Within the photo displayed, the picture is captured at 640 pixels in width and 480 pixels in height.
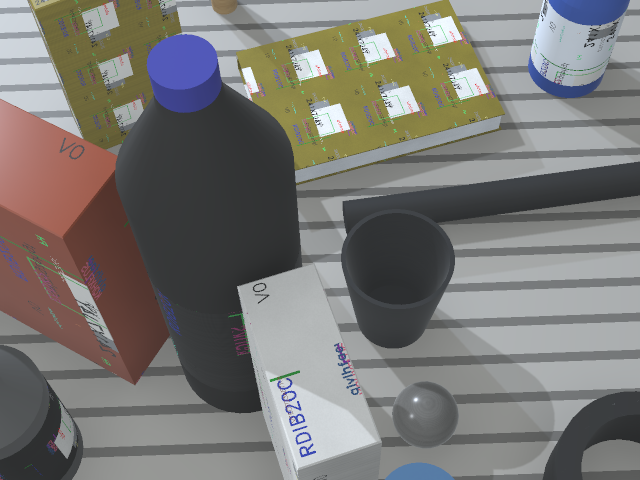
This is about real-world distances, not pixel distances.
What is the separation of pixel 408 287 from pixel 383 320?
0.249ft

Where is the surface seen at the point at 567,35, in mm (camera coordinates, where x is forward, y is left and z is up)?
(739, -182, 150)

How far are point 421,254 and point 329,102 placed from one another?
16.5 cm

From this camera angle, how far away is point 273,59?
79.6 centimetres

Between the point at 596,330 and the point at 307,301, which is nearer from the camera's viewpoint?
the point at 307,301

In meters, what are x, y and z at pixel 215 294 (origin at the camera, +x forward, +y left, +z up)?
(0.519, 0.054, -0.028)

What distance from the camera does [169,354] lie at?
2.282 ft

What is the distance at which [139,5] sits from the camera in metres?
0.675

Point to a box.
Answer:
[308,380]

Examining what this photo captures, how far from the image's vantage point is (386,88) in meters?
0.779

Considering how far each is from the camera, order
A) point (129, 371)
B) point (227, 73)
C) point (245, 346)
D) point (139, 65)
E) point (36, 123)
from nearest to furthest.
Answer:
point (36, 123)
point (245, 346)
point (129, 371)
point (139, 65)
point (227, 73)

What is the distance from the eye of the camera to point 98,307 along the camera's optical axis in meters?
0.580

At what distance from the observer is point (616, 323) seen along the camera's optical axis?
0.700 meters

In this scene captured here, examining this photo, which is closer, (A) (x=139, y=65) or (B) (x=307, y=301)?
(B) (x=307, y=301)

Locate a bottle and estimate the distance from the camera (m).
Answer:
[208, 212], 0.463 m

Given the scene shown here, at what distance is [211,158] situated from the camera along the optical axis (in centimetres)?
44.9

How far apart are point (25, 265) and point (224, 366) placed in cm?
13.1

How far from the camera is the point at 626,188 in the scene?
2.400 ft

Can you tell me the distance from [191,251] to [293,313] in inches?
2.39
